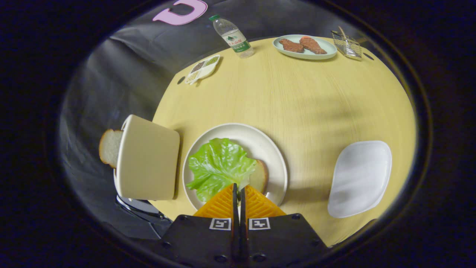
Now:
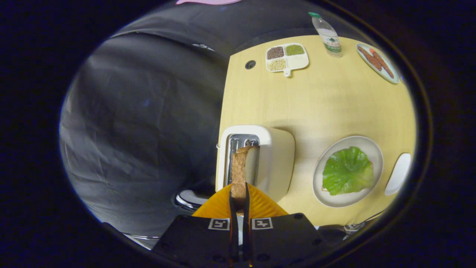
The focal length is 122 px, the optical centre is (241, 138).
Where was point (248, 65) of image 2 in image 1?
[179, 81]
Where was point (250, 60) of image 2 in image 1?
[183, 76]
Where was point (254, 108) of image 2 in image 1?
[168, 116]
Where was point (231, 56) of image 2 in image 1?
[175, 75]
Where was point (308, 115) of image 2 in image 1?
[196, 115]
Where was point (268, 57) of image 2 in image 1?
[191, 71]
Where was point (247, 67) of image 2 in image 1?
[178, 82]
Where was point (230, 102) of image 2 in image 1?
[158, 113]
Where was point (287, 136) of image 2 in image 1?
[162, 130]
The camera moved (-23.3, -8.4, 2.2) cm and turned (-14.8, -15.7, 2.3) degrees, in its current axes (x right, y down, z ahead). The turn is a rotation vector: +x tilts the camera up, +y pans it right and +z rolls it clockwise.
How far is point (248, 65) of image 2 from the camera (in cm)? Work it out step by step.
Same point in image 1: (179, 81)
Lens distortion: too large to triangulate
Estimated depth ≈ 45.5 cm
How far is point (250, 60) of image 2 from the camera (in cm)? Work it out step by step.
Same point in image 1: (183, 76)
Lens distortion: too large to triangulate
Estimated depth ≈ 44.5 cm
